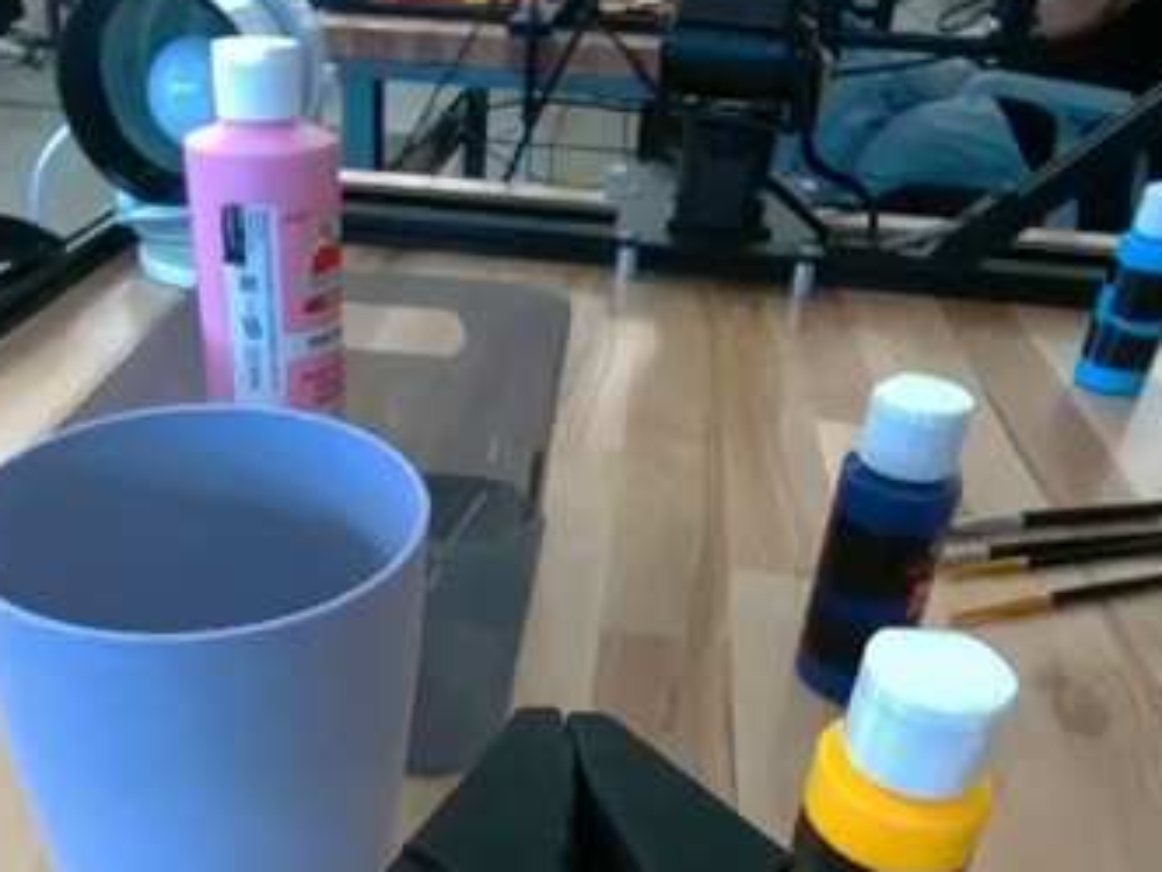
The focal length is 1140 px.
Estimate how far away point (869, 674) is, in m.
0.207
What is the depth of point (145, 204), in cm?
61.0
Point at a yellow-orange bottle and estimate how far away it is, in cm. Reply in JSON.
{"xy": [897, 803], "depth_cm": 20.9}
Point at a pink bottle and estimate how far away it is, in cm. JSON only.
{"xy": [260, 155], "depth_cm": 34.9}
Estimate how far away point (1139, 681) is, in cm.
37.1
